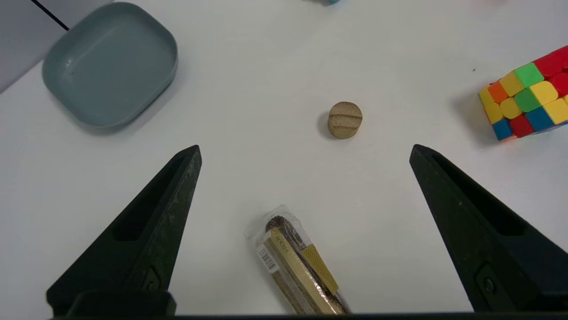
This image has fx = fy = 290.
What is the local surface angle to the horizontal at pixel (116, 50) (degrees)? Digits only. 4
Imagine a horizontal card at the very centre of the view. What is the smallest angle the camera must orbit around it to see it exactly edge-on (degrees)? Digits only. 75
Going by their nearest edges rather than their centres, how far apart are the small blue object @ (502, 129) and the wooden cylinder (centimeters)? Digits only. 13
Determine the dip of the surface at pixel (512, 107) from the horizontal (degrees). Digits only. 88
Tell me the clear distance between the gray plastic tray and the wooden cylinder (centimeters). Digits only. 17
